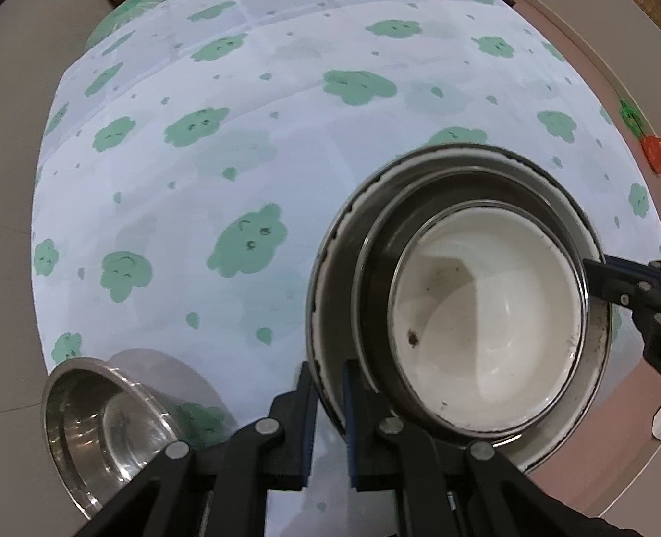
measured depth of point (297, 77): 24 cm
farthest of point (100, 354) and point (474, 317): Point (100, 354)
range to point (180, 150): 23 cm
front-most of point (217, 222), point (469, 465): Point (469, 465)
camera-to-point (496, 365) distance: 15 cm
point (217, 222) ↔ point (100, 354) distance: 17 cm
